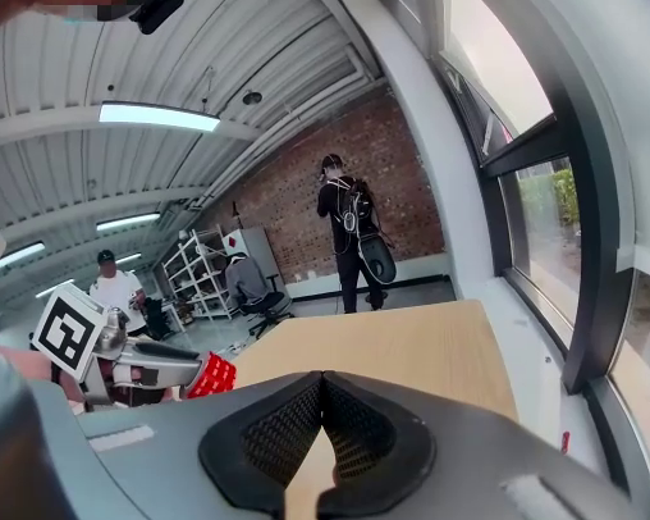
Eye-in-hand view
The surface at (x=315, y=243) is at a depth of 3.0m.
From the viewpoint of this photo, the surface at (x=456, y=231) is 1.1m away.
Of the surface at (x=156, y=195) and the red roll located at (x=211, y=375), the one nearer the lens is the red roll located at (x=211, y=375).
Of the surface at (x=293, y=199) and the surface at (x=316, y=100), the more remote from the camera is the surface at (x=293, y=199).
The camera is separated from the surface at (x=401, y=122) by 2.0m.
The surface at (x=220, y=252) lies at roughly 3.8m from the camera.
